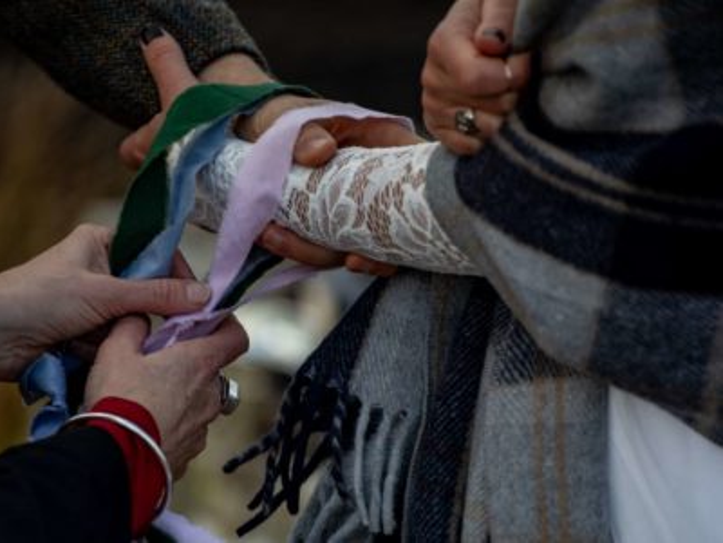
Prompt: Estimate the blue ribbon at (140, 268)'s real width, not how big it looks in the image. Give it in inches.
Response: That'd be about 1.1 inches.

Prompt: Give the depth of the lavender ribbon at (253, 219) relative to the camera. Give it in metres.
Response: I'd say 1.351 metres.

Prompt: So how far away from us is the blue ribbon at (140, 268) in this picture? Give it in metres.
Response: Close to 1.414 metres.

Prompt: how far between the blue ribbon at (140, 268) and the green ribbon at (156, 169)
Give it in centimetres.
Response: It's about 6.9 centimetres.

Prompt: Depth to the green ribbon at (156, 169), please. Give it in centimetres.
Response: Its depth is about 139.8 centimetres.

